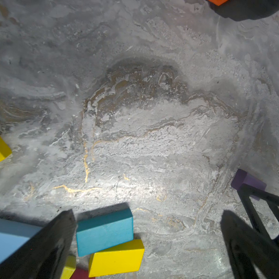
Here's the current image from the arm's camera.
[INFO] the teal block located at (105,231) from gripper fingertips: 0.098 m
